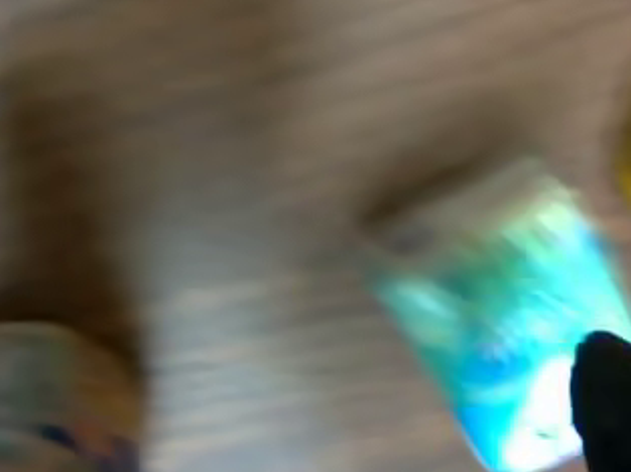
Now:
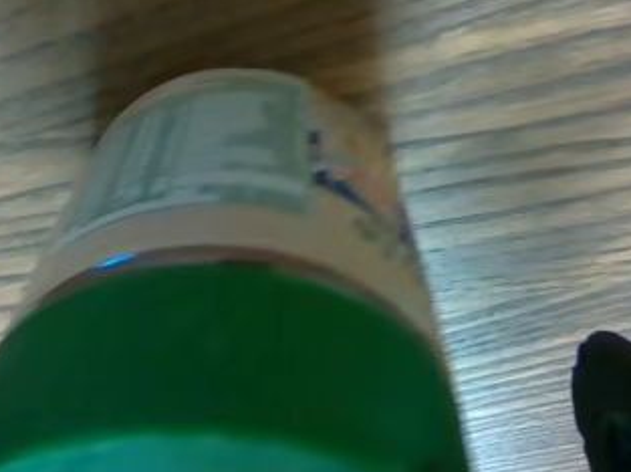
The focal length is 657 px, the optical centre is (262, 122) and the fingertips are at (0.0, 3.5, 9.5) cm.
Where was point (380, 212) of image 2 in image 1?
[88, 452]
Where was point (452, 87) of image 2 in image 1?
[215, 325]
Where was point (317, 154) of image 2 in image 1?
[49, 405]
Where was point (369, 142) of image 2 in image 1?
[118, 378]
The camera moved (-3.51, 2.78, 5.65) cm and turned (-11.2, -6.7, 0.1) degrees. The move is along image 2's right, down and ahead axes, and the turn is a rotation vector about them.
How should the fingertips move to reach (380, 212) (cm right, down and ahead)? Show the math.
In image 1: (88, 452)
Lens distortion: small
Corrected for the turn = (88, 452) rotated by (11.2, 6.7, -0.1) degrees = (178, 299)
Shift in x = 178 - 380 = -202 px
Pixels from centre = 178 - 262 = -84 px
Depth = (focal length * move right - pixels from centre * move ahead) / shift = (657 * (-3.51) - (-84) * 5.65) / (-202) = (-2306.07 - (-474.6)) / (-202) = -1831.47 / (-202) = 9.1 cm
Right of the camera = (x - centre x) * depth / focal length = (380 - 262) * 9.1 / 657 = 1.6 cm
Down from the camera = (y - centre y) * depth / focal length = (212 - 122) * 9.1 / 657 = 1.2 cm
Offset = (right, down, depth) - fingertips = (1.6, 1.2, 9.1) - (0.0, 3.5, 9.5) = (1.6, -2.3, -0.4) cm
Between the fingers? no
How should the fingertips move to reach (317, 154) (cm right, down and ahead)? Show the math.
In image 1: (49, 405)
Lens distortion: small
Corrected for the turn = (49, 405) rotated by (11.2, 6.7, -0.1) degrees = (142, 257)
Shift in x = 142 - 317 = -175 px
Pixels from centre = 142 - 262 = -120 px
Depth = (focal length * move right - pixels from centre * move ahead) / shift = (657 * (-3.51) - (-120) * 5.65) / (-175) = (-2306.07 - (-678)) / (-175) = -1628.07 / (-175) = 9.3 cm
Right of the camera = (x - centre x) * depth / focal length = (317 - 262) * 9.3 / 657 = 0.8 cm
Down from the camera = (y - centre y) * depth / focal length = (154 - 122) * 9.3 / 657 = 0.5 cm
Offset = (right, down, depth) - fingertips = (0.8, 0.5, 9.3) - (0.0, 3.5, 9.5) = (0.8, -3.0, -0.2) cm
Between the fingers? no
